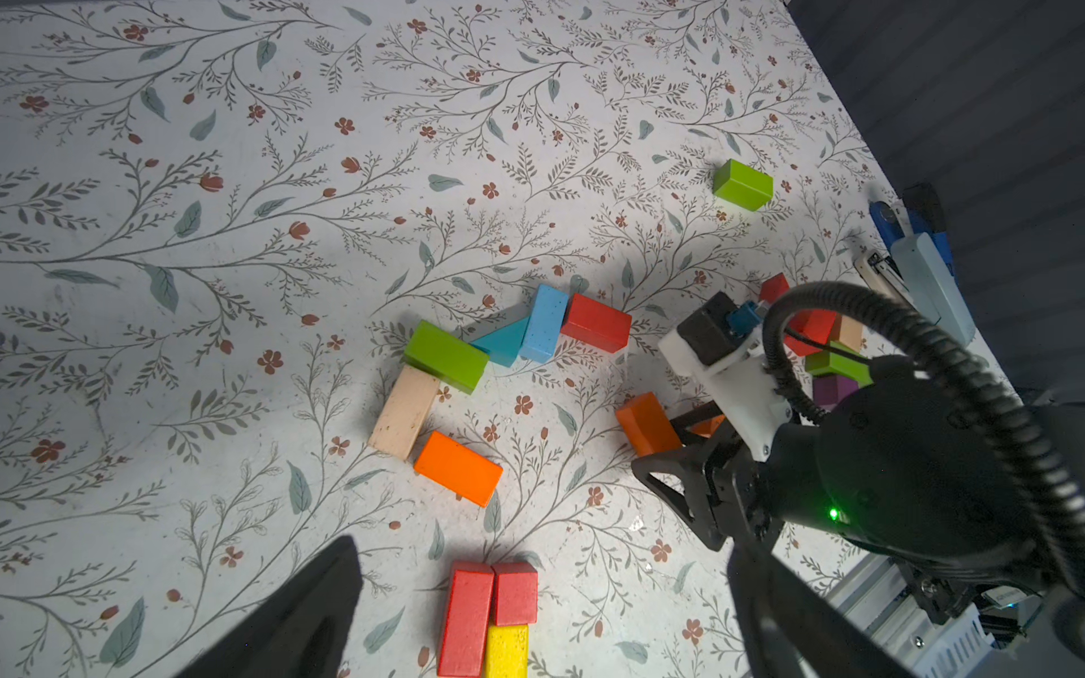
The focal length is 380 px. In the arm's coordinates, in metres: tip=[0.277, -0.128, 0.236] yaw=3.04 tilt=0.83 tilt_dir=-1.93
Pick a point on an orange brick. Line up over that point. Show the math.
Orange brick: at (457, 466)
Spot straight below the gripper: (470, 503)
Offset right in the picture ≈ -0.010 m
Offset up in the picture ≈ 0.023 m
Picture right, in the arm's axes = (cos(yaw), sin(yaw)) = (cos(3.04), sin(3.04)) = (-0.995, 0.101)
Picture up, in the arm's axes = (-sin(yaw), cos(yaw)) = (-0.101, -0.995)
Move = offset right * picture right + offset up * picture up = -0.010 * (-0.995, 0.101) + 0.023 * (-0.101, -0.995) = (0.008, -0.024) m
Goal = tip + move = (0.277, -0.128) + (0.008, -0.024) = (0.285, -0.152) m
Length of the move = sqrt(0.008^2 + (-0.024)^2) = 0.025 m
Lined up already (within 0.02 m)? 0.025 >= 0.02, so no
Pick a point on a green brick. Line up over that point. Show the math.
Green brick: at (447, 356)
Spot straight below the gripper: (470, 503)
Offset right in the picture ≈ -0.023 m
Offset up in the picture ≈ 0.098 m
Picture right, in the arm's axes = (cos(yaw), sin(yaw)) = (cos(3.04), sin(3.04)) = (-0.995, 0.101)
Picture up, in the arm's axes = (-sin(yaw), cos(yaw)) = (-0.101, -0.995)
Move = offset right * picture right + offset up * picture up = -0.023 * (-0.995, 0.101) + 0.098 * (-0.101, -0.995) = (0.013, -0.100) m
Goal = tip + move = (0.277, -0.128) + (0.013, -0.100) = (0.290, -0.228) m
Length of the move = sqrt(0.013^2 + (-0.100)^2) = 0.101 m
Lined up already (within 0.02 m)? 0.101 >= 0.02, so no
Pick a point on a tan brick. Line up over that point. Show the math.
Tan brick: at (403, 420)
Spot straight below the gripper: (470, 503)
Offset right in the picture ≈ -0.051 m
Offset up in the picture ≈ 0.052 m
Picture right, in the arm's axes = (cos(yaw), sin(yaw)) = (cos(3.04), sin(3.04)) = (-0.995, 0.101)
Picture up, in the arm's axes = (-sin(yaw), cos(yaw)) = (-0.101, -0.995)
Move = offset right * picture right + offset up * picture up = -0.051 * (-0.995, 0.101) + 0.052 * (-0.101, -0.995) = (0.045, -0.057) m
Goal = tip + move = (0.277, -0.128) + (0.045, -0.057) = (0.322, -0.185) m
Length of the move = sqrt(0.045^2 + (-0.057)^2) = 0.073 m
Lined up already (within 0.02 m)? 0.073 >= 0.02, so no
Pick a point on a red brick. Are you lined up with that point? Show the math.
Red brick: at (595, 324)
Spot straight below the gripper: (470, 503)
Offset right in the picture ≈ 0.101 m
Offset up in the picture ≈ 0.135 m
Picture right, in the arm's axes = (cos(yaw), sin(yaw)) = (cos(3.04), sin(3.04)) = (-0.995, 0.101)
Picture up, in the arm's axes = (-sin(yaw), cos(yaw)) = (-0.101, -0.995)
Move = offset right * picture right + offset up * picture up = 0.101 * (-0.995, 0.101) + 0.135 * (-0.101, -0.995) = (-0.114, -0.124) m
Goal = tip + move = (0.277, -0.128) + (-0.114, -0.124) = (0.163, -0.252) m
Length of the move = sqrt((-0.114)^2 + (-0.124)^2) = 0.168 m
Lined up (within 0.02 m)? 0.168 >= 0.02, so no
